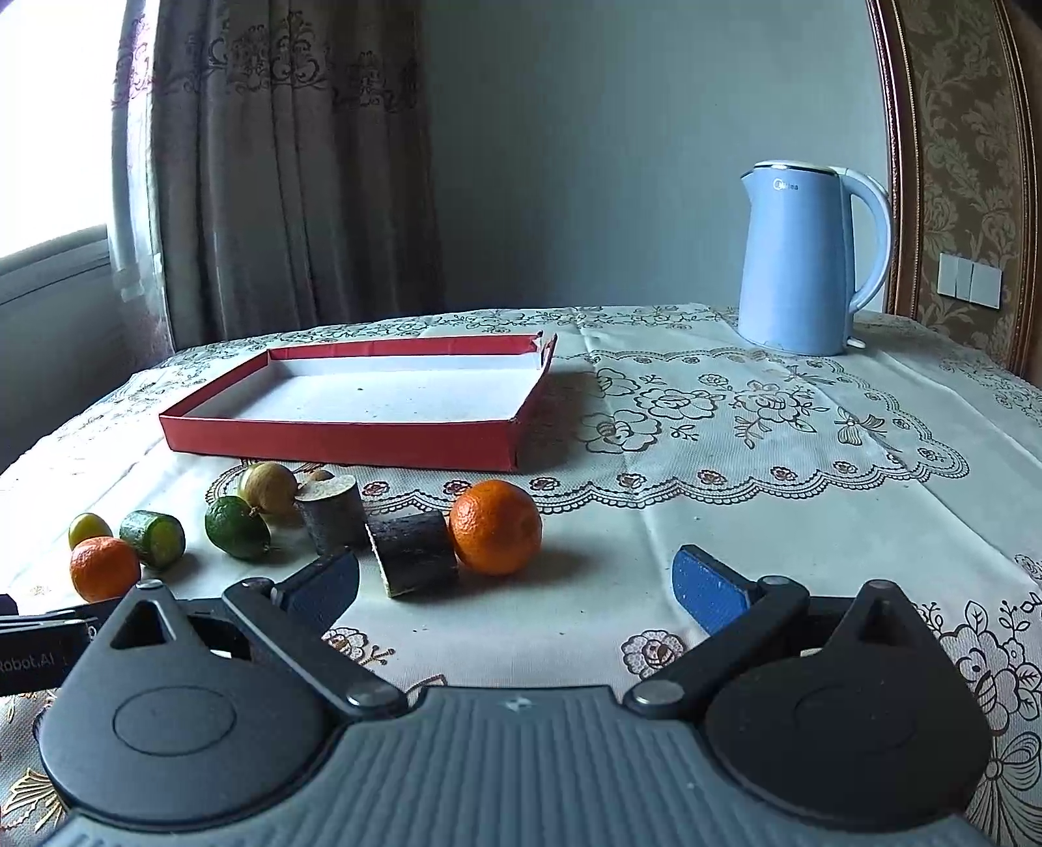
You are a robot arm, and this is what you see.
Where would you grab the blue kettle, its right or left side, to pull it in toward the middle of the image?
left
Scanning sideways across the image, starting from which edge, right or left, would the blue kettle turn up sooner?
right
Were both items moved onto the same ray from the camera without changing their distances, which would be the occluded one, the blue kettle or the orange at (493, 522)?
the blue kettle
